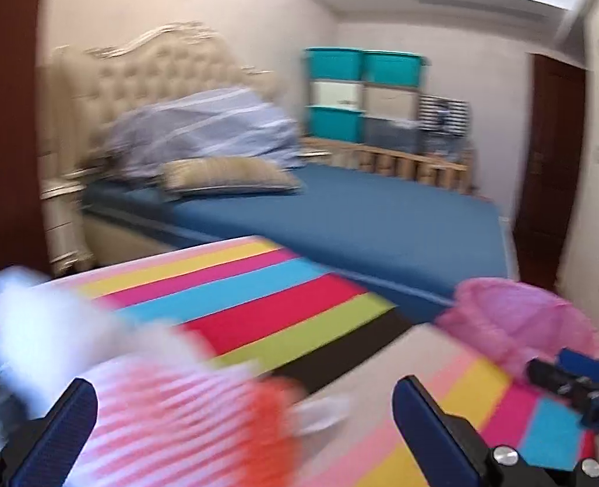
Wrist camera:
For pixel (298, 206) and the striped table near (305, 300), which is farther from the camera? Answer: pixel (298, 206)
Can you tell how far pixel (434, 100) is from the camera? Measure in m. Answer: 2.918 m
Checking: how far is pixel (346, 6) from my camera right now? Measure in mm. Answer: 3667 mm
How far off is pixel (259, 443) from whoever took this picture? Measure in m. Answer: 0.130 m
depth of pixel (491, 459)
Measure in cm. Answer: 6.4 cm
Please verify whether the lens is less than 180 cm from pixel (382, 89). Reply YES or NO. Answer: NO
